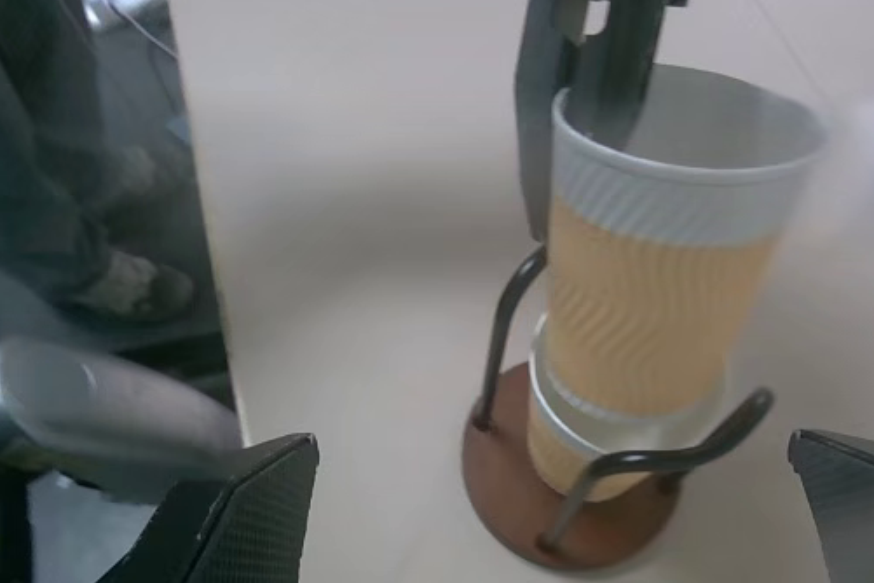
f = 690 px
To get to the holder seen at 559,531, what vertical direction in the photo does the cup need to move in? Down
Is the cup skinnier than 2.9 cm? Return a boolean. False
With the gripper camera fixed, should the cup be shifted right or left to centre it horizontally? Left
